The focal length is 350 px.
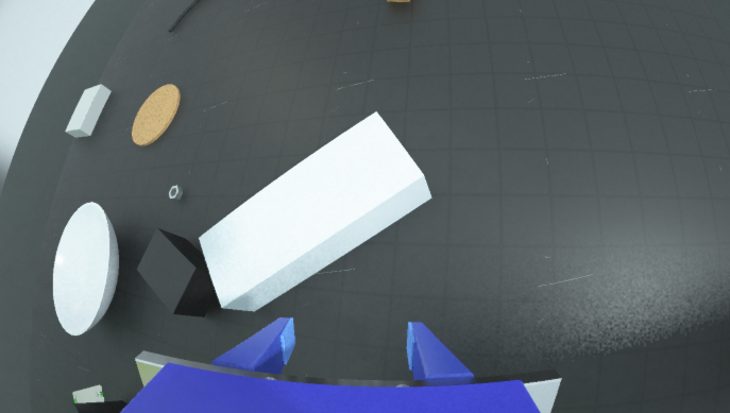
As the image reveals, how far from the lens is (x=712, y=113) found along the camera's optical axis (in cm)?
17.7

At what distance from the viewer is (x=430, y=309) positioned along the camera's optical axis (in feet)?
0.681

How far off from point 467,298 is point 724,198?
0.218 meters

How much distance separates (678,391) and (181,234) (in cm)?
41.3

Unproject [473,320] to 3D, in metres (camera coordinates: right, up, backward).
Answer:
(0.066, -0.070, -0.198)

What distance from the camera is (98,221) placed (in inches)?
12.54

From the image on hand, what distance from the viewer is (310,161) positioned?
0.725 ft

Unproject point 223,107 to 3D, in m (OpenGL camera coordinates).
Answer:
(-0.144, 0.100, -0.325)

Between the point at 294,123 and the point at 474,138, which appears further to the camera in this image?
the point at 294,123

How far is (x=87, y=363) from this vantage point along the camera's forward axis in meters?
0.286

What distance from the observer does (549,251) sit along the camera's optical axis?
0.196 m

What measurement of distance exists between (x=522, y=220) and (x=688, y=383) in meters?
0.170

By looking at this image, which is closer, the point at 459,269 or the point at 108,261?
the point at 459,269

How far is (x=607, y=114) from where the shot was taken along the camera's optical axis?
0.685 ft

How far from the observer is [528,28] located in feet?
0.825

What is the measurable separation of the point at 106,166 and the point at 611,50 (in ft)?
1.903
